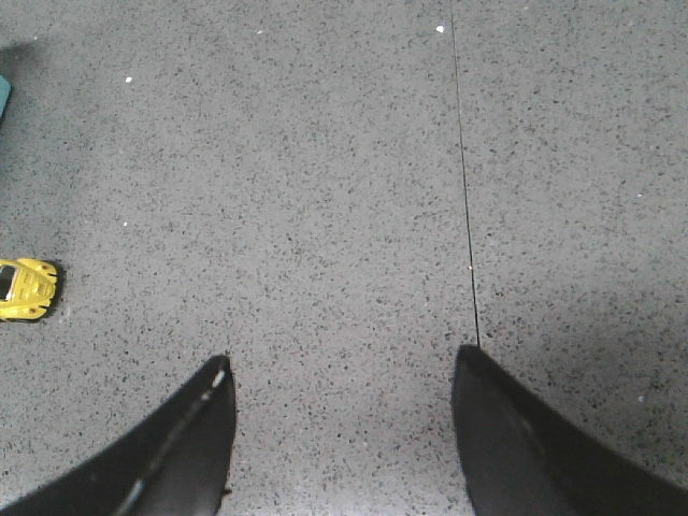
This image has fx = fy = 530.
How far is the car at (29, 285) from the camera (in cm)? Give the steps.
True span ≈ 4.6 cm
Edges: (29, 258), (29, 319)
Span in pixels = 319 - 258 = 61 px
Distance from the camera = focal length × true span / span in pixels = 530 × 4.6 / 61 = 40.0 cm
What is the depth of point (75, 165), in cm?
45.2
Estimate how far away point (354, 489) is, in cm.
29.3
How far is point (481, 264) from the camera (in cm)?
31.7
